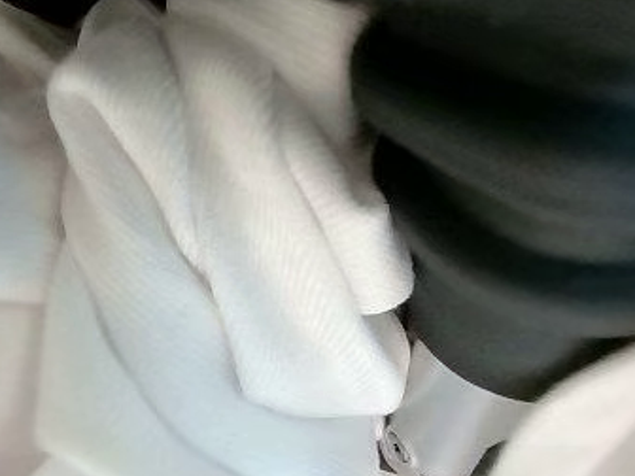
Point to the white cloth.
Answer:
(237,265)

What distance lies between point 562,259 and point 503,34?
0.088 feet

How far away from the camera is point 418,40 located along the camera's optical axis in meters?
0.070

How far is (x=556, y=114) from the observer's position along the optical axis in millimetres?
63

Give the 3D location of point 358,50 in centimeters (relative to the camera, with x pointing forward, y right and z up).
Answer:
(7.3, 0.4, 2.1)

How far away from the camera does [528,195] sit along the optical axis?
68mm

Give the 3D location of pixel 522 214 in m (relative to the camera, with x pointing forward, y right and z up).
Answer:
(0.072, 0.023, 0.002)

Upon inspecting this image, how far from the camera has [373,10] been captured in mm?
72

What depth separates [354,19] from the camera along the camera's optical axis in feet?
0.241

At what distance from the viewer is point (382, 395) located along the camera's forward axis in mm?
71

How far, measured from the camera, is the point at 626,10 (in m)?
0.057

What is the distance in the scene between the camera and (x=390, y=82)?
0.071 meters
